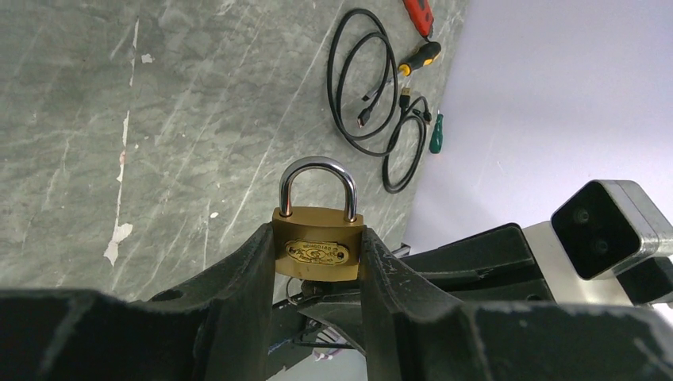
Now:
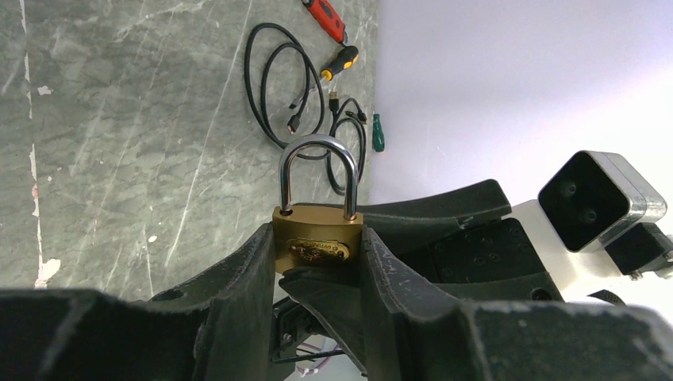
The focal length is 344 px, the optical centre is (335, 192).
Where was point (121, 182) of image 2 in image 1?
[196, 157]
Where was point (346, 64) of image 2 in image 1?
[426, 61]
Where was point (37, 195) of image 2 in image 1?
[124, 161]
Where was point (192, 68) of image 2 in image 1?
[282, 49]
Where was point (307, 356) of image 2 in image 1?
[323, 345]
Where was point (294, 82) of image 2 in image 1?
[372, 74]
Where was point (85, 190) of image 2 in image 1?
[164, 161]
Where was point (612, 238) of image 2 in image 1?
moved
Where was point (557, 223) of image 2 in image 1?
moved
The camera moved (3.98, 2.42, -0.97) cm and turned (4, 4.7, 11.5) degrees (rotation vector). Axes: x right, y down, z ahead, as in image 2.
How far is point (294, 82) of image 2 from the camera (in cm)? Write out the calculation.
In image 1: (372, 74)
Lens distortion: small
With the camera's turn undone = (372, 74) rotated by (-4, -4.7, -11.5) degrees = (322, 98)
Shift in x = 322 - 294 = 28 px
Pixels from centre = 322 - 335 = -13 px
Depth = (focal length * move right - pixels from centre * move ahead) / shift = (344 * 3.98 - (-13) * (-0.97)) / 28 = (1369.12 - 12.61) / 28 = 1356.51 / 28 = 48.4 cm
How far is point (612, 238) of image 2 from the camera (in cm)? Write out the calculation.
In image 1: it moved, so can't triangulate
Depth ~ 16.9 cm
